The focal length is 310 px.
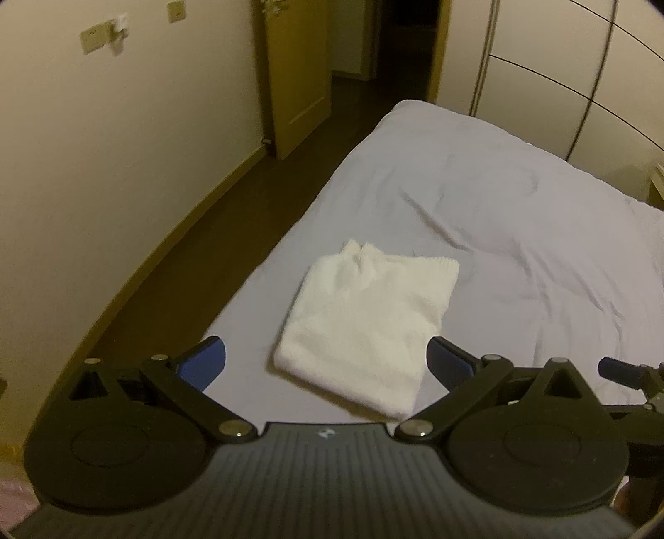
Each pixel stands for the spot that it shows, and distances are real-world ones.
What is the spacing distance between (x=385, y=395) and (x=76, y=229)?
1177 millimetres

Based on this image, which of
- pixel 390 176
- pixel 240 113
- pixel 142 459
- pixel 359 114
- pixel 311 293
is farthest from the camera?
pixel 359 114

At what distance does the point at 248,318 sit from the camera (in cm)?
53.0

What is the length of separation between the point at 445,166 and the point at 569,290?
51.0 cm

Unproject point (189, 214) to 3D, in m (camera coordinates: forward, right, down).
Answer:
(1.489, -0.739, -0.269)

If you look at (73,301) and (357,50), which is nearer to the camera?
(73,301)

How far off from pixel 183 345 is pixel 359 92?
2762 mm

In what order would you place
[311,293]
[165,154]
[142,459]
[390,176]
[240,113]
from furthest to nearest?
[240,113] > [165,154] > [390,176] > [311,293] > [142,459]

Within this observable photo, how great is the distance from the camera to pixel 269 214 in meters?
1.621

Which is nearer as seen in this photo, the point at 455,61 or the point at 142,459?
the point at 142,459

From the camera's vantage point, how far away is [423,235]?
68.9 centimetres

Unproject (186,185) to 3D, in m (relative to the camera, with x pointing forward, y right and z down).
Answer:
(1.406, -0.723, -0.401)

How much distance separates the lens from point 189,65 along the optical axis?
1.063m

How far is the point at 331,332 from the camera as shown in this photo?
47.8 centimetres

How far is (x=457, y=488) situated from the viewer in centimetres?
4.2

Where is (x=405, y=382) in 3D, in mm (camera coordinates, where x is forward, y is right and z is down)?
(447, 118, 182)

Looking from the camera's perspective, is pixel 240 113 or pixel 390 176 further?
pixel 240 113

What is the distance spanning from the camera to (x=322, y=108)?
2.208 meters

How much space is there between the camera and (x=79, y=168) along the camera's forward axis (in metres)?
0.795

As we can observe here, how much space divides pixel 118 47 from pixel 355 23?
8.861 ft

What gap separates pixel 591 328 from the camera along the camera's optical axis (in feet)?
1.819

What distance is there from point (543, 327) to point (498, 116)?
186.8 centimetres

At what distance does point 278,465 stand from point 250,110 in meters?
1.892
